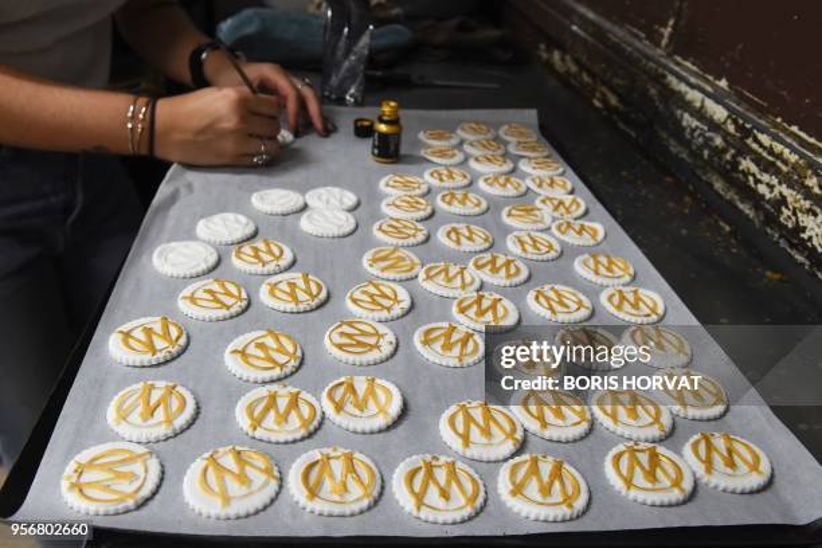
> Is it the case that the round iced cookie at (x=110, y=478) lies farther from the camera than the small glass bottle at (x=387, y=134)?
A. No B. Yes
A. No
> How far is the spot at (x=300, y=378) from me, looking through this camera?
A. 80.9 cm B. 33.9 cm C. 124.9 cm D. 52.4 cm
D. 52.4 cm
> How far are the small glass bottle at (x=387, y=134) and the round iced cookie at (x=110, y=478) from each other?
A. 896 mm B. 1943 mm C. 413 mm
C. 413 mm
